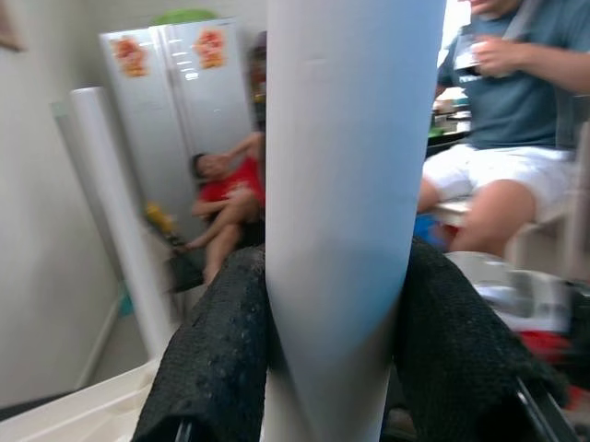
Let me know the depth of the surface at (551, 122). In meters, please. 1.003 m
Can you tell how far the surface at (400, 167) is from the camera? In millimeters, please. 66 mm
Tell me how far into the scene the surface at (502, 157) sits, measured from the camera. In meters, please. 1.034 m
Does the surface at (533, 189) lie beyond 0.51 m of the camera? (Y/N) Y
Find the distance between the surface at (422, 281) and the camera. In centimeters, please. 7.3 cm
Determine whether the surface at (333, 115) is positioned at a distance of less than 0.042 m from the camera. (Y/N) N
